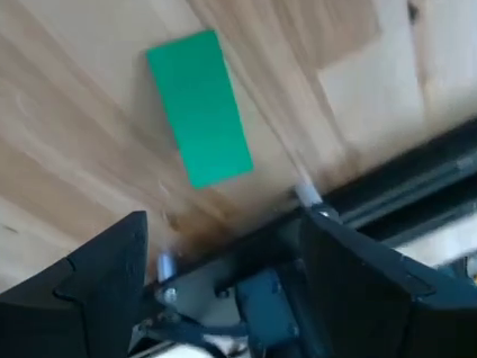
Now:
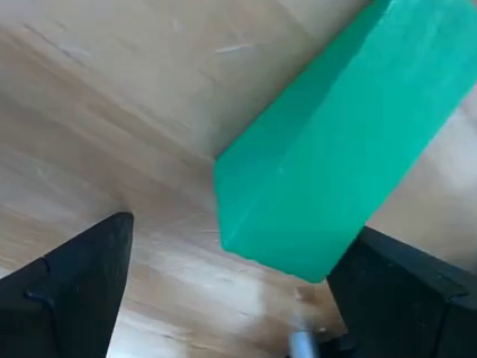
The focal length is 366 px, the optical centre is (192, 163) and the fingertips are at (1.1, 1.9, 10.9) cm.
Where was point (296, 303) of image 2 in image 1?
[164, 227]
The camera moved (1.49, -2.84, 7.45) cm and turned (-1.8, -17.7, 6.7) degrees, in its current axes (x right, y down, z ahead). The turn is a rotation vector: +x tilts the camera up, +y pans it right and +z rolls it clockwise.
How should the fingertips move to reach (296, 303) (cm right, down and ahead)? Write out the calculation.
Same point in image 1: (164, 227)
Lens distortion: small
Without the rotation = (164, 227) rotated by (1.8, 17.7, -6.7) degrees = (286, 213)
Shift in y = 213 - 303 = -90 px
Pixels from centre = 213 - 163 = 50 px
Depth = (focal length · move down - pixels from centre · move ahead) / shift = (366 · (-2.84) - 50 · 7.45) / (-90) = (-1039.44 - 372.5) / (-90) = -1411.94 / (-90) = 15.7 cm
Right of the camera = (x - centre x) · depth / focal length = (296 - 192) · 15.7 / 366 = 4.5 cm
Down from the camera = (y - centre y) · depth / focal length = (303 - 163) · 15.7 / 366 = 6.0 cm
Offset = (right, down, depth) - fingertips = (4.5, 6.0, 15.7) - (1.1, 1.9, 10.9) = (3.4, 4.1, 4.8) cm
Between the fingers? no
